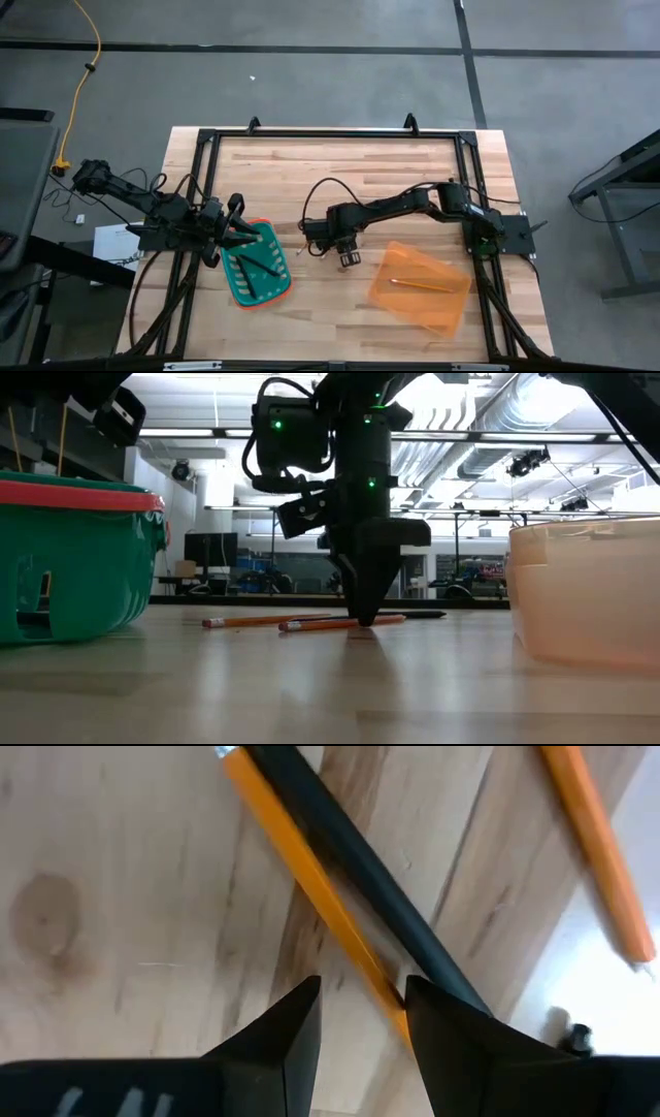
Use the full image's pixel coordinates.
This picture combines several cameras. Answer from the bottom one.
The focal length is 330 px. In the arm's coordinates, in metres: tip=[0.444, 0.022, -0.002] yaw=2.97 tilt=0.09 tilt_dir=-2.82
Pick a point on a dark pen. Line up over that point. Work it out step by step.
Dark pen: pixel (360, 859)
Where the gripper would land: (366, 988)
Error right in the picture ≈ -0.003 m
Error up in the picture ≈ 0.042 m
Picture right, in the arm's axes = (cos(yaw), sin(yaw)) = (cos(2.97), sin(2.97)) = (-0.985, 0.171)
Picture up, in the arm's axes = (-sin(yaw), cos(yaw)) = (-0.171, -0.985)
Move = error right × picture right + error up × picture up = -0.003 × (-0.985, 0.171) + 0.042 × (-0.171, -0.985) = (-0.004, -0.042) m
New position = tip + move = (0.444, 0.022) + (-0.004, -0.042) = (0.440, -0.020) m
Distance to move = √((-0.004)² + (-0.042)²) = 0.042 m
Lined up before the move (within 0.02 m)? 0.042 ≥ 0.02, so no
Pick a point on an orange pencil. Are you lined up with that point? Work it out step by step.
Orange pencil: pixel (308, 890)
Where the gripper would land: (366, 988)
Error right in the picture ≈ -0.018 m
Error up in the picture ≈ 0.033 m
Picture right, in the arm's axes = (cos(yaw), sin(yaw)) = (cos(2.97), sin(2.97)) = (-0.985, 0.171)
Picture up, in the arm's axes = (-sin(yaw), cos(yaw)) = (-0.171, -0.985)
Move = error right × picture right + error up × picture up = -0.018 × (-0.985, 0.171) + 0.033 × (-0.171, -0.985) = (0.012, -0.036) m
New position = tip + move = (0.444, 0.022) + (0.012, -0.036) = (0.456, -0.014) m
Distance to move = √(0.012² + (-0.036)²) = 0.038 m
Lined up (within 0.02 m)? 0.038 ≥ 0.02, so no
